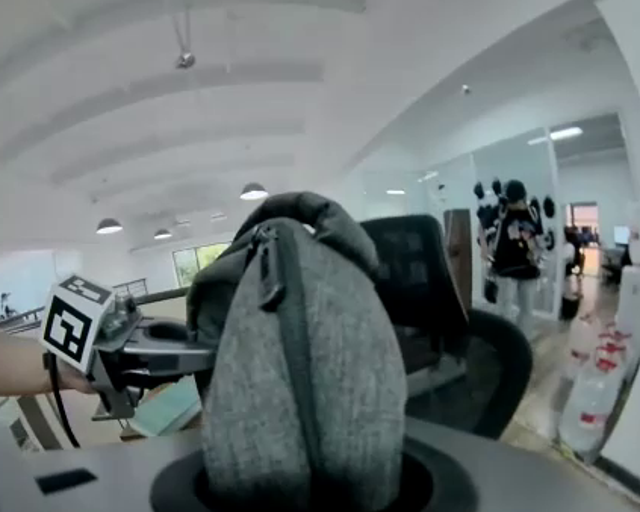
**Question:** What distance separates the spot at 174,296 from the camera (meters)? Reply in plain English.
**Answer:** The estimated depth of the spot at 174,296 from the camera is 0.975 m.

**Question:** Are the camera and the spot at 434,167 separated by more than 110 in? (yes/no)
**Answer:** yes

